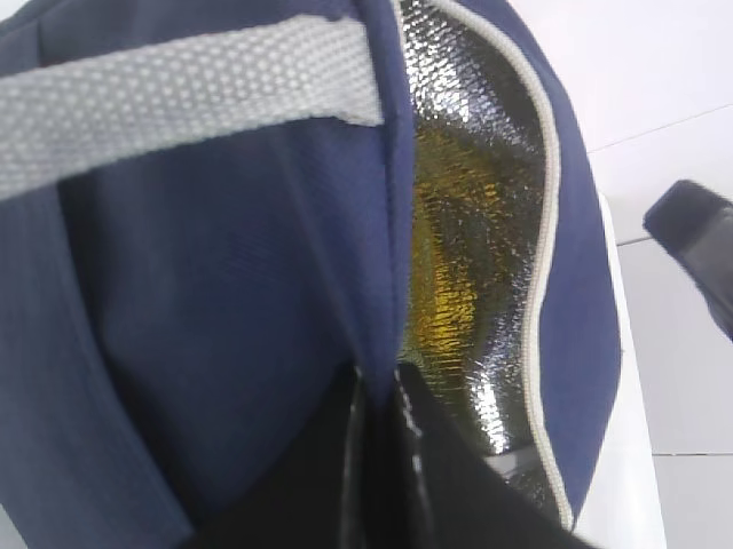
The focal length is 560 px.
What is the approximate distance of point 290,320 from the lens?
0.354ft

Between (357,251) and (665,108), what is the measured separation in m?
0.848

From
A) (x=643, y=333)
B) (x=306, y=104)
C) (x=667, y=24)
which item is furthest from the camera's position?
(x=643, y=333)

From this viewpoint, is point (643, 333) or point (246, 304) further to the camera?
point (643, 333)

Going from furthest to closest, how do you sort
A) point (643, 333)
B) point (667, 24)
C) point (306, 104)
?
point (643, 333), point (667, 24), point (306, 104)

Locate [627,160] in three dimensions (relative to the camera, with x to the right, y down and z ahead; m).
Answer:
(0.416, -0.152, 0.907)

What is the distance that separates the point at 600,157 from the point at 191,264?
91.4cm

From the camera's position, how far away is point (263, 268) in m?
0.106

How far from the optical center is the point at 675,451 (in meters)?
0.901

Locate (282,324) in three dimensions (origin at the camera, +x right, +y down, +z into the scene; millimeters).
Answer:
(-16, 13, 108)

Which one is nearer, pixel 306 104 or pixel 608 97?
pixel 306 104

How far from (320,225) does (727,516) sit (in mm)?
1013

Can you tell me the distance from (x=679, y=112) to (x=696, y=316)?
0.343m

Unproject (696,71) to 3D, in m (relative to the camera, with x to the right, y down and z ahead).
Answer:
(0.430, -0.240, 0.740)

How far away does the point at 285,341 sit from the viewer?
0.357 ft

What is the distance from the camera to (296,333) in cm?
10.8

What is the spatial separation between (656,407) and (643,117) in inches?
18.29

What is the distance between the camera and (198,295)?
0.358 ft

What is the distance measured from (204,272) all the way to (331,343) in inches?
1.10

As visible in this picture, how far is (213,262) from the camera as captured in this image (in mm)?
107

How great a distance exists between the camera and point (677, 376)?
0.924m

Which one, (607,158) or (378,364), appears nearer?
(378,364)

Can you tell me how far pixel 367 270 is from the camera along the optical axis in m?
0.097
